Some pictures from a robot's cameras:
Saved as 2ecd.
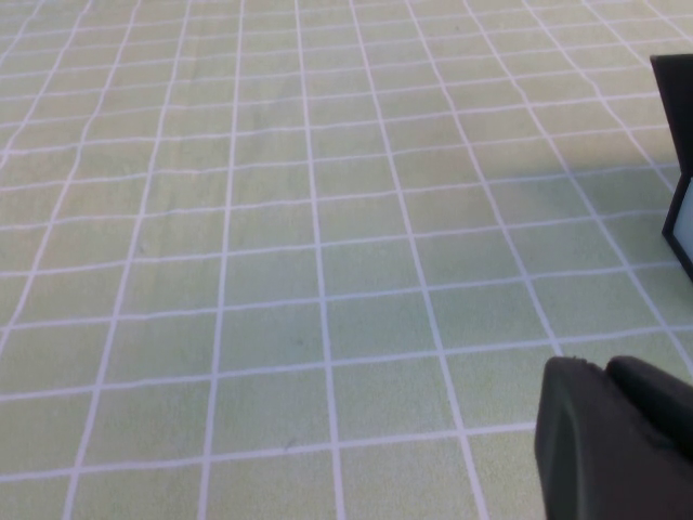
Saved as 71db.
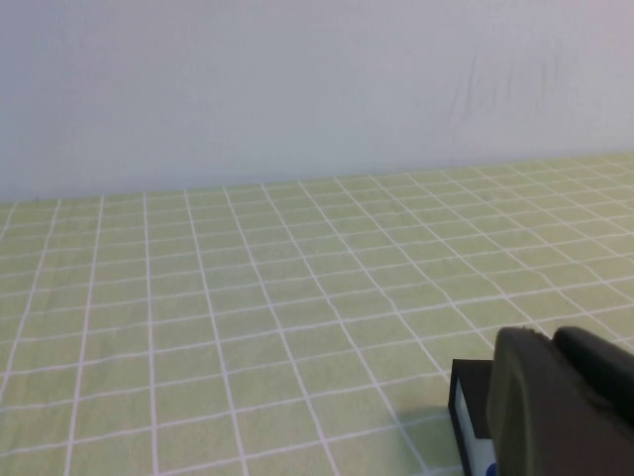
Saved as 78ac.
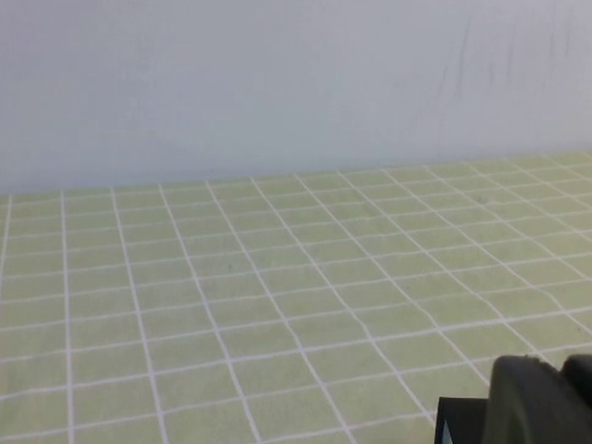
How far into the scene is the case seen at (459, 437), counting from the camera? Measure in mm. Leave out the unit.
329
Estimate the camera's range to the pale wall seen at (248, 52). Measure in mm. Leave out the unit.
713
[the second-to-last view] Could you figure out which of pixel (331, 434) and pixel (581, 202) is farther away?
pixel (581, 202)
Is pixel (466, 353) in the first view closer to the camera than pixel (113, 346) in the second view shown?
yes
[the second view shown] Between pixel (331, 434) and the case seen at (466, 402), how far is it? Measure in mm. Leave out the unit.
85
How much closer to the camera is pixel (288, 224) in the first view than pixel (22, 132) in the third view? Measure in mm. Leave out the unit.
331
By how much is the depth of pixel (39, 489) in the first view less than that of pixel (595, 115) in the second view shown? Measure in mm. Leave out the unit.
601
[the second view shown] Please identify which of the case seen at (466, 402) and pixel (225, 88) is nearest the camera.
case seen at (466, 402)
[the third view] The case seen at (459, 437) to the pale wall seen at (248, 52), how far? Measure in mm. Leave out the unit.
478
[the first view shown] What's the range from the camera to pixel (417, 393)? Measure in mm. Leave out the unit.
265
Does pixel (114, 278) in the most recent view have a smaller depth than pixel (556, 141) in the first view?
no
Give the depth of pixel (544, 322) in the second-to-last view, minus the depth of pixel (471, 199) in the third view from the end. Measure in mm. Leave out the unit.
109
